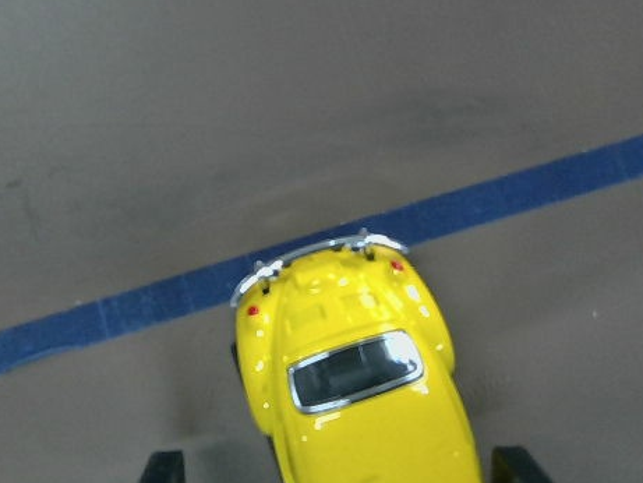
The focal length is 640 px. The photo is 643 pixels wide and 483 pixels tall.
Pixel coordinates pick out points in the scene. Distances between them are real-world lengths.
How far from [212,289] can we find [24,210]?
0.158ft

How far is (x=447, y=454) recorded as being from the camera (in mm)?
129

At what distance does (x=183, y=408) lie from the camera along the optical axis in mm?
159

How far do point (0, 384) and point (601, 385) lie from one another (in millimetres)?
149

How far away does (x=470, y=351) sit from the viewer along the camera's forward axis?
6.37 inches

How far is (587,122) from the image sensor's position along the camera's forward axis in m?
0.157

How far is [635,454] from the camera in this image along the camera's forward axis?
0.169 m

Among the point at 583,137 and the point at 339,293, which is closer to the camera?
the point at 339,293

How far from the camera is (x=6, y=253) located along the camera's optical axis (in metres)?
0.150

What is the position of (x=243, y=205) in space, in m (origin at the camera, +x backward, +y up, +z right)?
(-0.153, 0.009, -0.019)

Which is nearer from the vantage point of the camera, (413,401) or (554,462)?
(413,401)

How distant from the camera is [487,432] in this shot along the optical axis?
165 mm

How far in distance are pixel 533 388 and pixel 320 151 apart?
0.080 meters

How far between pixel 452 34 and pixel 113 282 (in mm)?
99

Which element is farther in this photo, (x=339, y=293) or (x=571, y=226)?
(x=571, y=226)

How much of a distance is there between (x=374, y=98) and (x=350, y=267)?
4.2 cm

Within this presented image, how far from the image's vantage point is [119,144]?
149mm

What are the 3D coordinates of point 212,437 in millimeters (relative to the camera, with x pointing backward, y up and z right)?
(-160, -49, -27)

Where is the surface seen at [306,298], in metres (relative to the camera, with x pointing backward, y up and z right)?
(-0.137, -0.012, -0.003)

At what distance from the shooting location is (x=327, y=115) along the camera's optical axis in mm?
152

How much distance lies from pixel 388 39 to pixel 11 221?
0.098 metres
